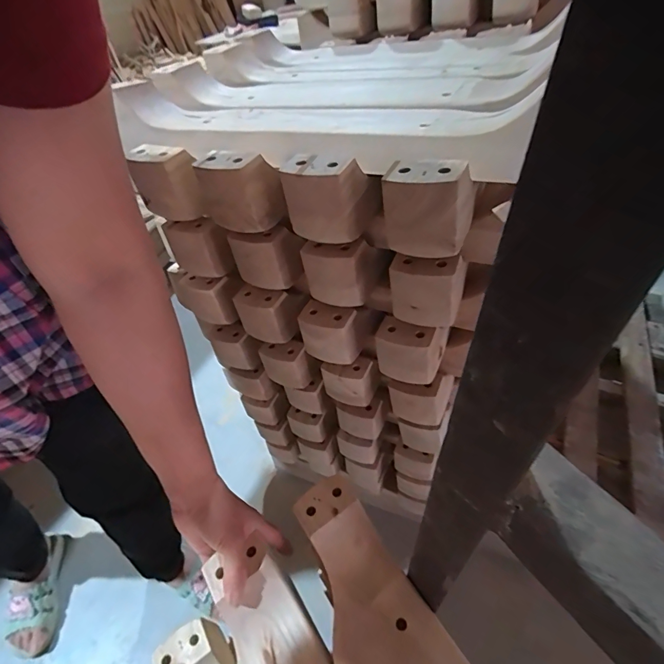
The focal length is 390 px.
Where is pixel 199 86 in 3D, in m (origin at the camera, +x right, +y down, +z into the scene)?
(-0.182, -0.338, 0.537)

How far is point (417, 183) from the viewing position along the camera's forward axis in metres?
0.294

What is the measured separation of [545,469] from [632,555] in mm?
43

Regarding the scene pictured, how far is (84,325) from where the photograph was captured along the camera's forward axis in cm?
29.8

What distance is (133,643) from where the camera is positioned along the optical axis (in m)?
0.796

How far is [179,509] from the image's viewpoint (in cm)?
36.7

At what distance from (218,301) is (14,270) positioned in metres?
0.235

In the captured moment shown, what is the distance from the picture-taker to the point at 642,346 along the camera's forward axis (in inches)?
42.53

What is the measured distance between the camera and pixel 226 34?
1.781 meters

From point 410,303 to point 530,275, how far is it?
11.01 inches

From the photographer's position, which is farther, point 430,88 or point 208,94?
point 208,94

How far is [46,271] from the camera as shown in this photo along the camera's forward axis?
0.276m

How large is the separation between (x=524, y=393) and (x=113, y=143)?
0.275 meters

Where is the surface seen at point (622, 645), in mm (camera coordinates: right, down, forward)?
(119, 128, 159)

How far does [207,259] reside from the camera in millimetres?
497

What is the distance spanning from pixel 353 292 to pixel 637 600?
322 millimetres

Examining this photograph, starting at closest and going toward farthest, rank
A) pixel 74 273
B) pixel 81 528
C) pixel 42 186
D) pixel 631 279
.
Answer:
pixel 631 279 → pixel 42 186 → pixel 74 273 → pixel 81 528

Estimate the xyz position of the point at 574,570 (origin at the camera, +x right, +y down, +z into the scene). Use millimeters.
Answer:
(101, 100, 163)

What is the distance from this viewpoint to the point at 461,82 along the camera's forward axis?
0.455m

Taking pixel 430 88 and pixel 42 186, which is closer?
pixel 42 186

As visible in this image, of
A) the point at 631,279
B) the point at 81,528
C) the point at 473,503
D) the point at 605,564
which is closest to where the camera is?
the point at 631,279

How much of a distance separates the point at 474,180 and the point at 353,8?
612 millimetres

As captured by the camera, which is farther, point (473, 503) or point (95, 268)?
point (95, 268)
